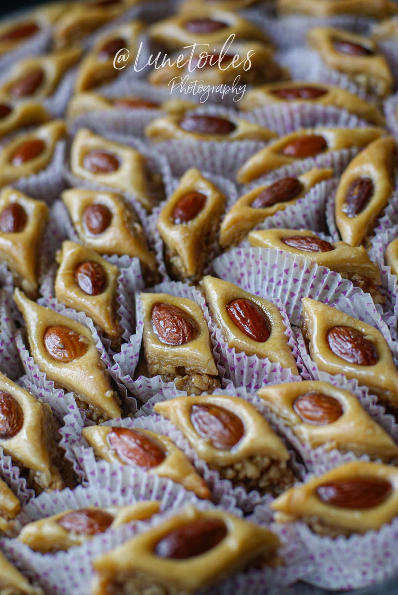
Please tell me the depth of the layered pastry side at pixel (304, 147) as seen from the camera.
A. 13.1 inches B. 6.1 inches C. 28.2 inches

A

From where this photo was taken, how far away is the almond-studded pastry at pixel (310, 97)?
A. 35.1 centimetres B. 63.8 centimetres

A

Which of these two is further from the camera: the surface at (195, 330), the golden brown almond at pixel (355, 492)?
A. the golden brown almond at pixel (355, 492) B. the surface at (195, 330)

B

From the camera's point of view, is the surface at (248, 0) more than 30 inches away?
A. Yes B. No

B

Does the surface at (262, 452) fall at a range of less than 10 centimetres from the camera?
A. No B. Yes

A

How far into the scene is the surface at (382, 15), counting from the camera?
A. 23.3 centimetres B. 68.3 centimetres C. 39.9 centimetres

C

